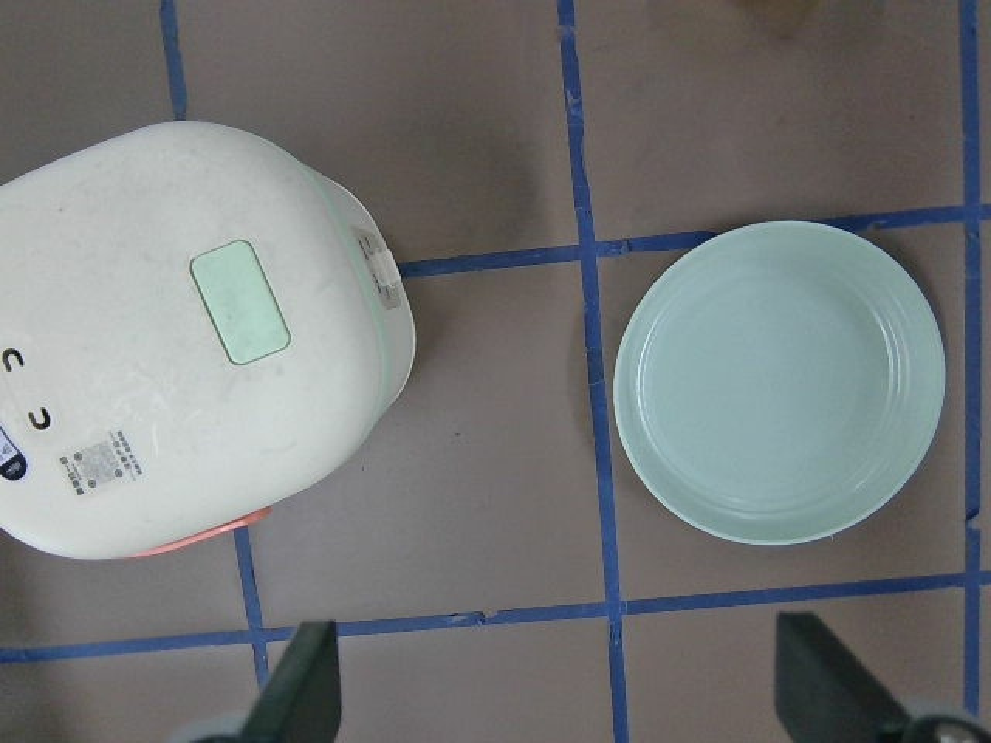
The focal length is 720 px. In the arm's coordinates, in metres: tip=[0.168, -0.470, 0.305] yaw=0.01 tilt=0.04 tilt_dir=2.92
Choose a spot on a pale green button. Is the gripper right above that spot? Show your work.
Pale green button: pixel (228, 274)
Where the gripper would land: (539, 420)
Gap right in the picture ≈ -0.120 m
Gap up in the picture ≈ 0.089 m
Picture right, in the arm's axes = (cos(yaw), sin(yaw)) = (cos(0.01), sin(0.01)) = (1.000, 0.010)
Picture up, in the arm's axes = (-sin(yaw), cos(yaw)) = (-0.010, 1.000)
Move = gap right * picture right + gap up * picture up = -0.120 * (1.000, 0.010) + 0.089 * (-0.010, 1.000) = (-0.121, 0.088) m
New position = tip + move = (0.168, -0.470) + (-0.121, 0.088) = (0.047, -0.382) m
Length of the move = sqrt((-0.121)^2 + 0.088^2) = 0.150 m
Lined up (within 0.02 m)? 0.150 >= 0.02, so no
